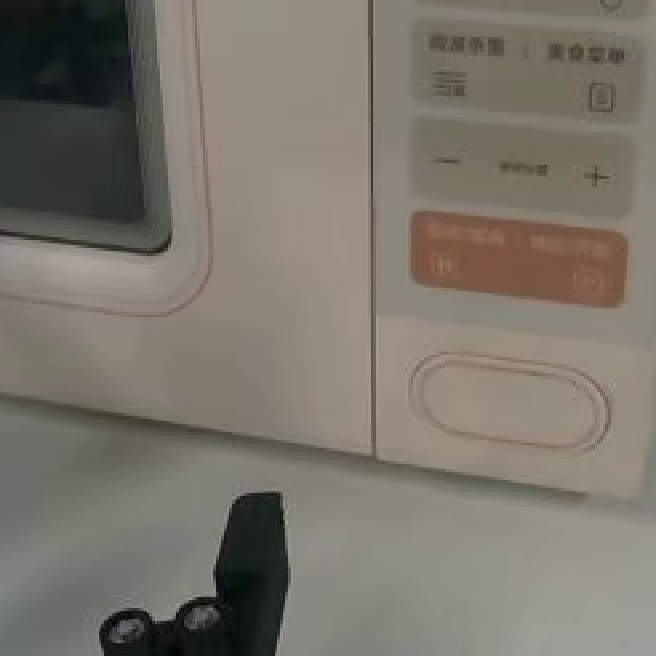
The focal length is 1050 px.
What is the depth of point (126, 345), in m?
0.33
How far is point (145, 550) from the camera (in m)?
0.30
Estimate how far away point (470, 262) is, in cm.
28.7
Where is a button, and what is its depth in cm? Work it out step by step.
Location: (502, 396)
Edges: (412, 387), (608, 416)
Apparent span = √((608 - 412)² + (416 - 387)²) = 198 px
Actual span ≈ 5.7 cm
Depth = focal length × actual span / apparent span = 1050 × 5.7 / 198 = 30.2 cm
